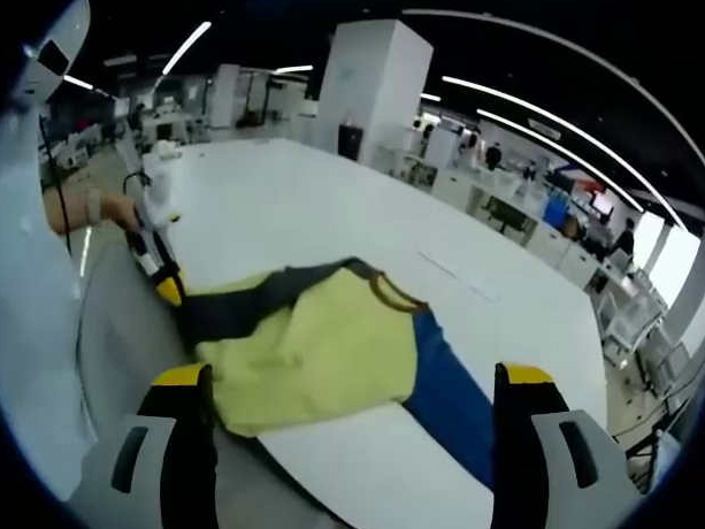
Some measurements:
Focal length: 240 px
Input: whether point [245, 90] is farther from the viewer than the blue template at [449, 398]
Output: yes
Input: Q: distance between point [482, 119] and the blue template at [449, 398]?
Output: around 9.1 meters
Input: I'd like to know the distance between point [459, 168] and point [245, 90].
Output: around 6.7 meters
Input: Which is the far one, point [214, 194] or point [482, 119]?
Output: point [482, 119]
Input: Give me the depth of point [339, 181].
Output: around 1.1 meters
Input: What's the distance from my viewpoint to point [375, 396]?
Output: around 0.3 meters
